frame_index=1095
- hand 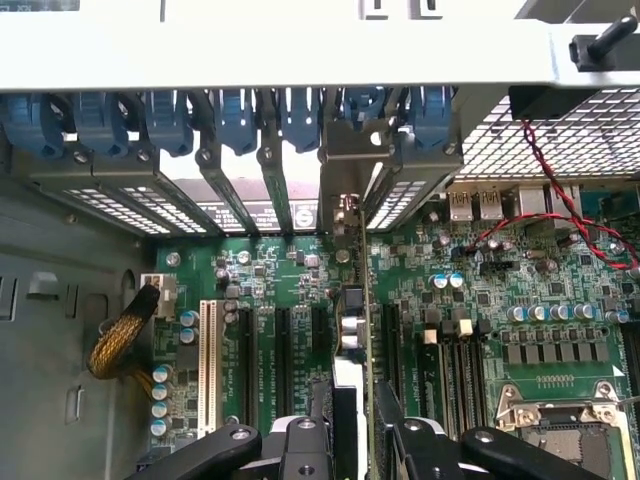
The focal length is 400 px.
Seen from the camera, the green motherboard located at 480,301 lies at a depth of nine inches.
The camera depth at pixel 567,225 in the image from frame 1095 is eight inches.
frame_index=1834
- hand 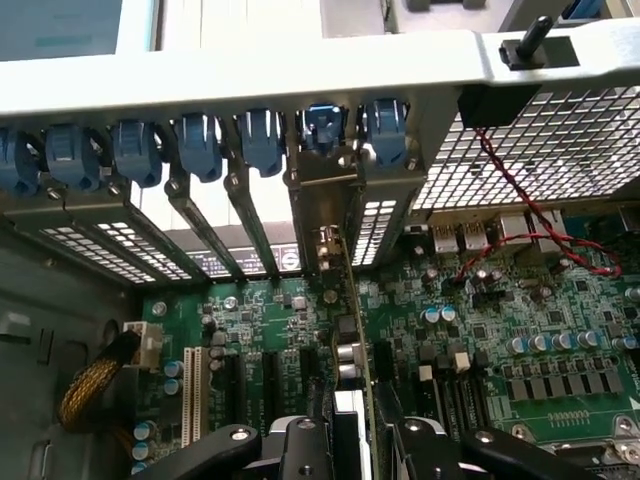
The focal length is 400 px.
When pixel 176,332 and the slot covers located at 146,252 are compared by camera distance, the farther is pixel 176,332.
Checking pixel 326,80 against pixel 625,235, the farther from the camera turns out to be pixel 625,235.
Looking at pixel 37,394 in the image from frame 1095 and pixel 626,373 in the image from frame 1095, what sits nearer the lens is pixel 37,394 in the image from frame 1095.
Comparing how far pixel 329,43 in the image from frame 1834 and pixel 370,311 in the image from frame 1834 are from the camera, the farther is pixel 370,311 in the image from frame 1834.
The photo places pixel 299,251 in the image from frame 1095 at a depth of nine inches.
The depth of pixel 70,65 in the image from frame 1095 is four inches.
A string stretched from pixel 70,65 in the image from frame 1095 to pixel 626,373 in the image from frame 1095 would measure twelve inches.
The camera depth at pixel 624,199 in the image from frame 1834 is nine inches.
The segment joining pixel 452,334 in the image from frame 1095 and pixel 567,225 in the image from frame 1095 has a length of three inches.
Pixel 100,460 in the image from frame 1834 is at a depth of seven inches.
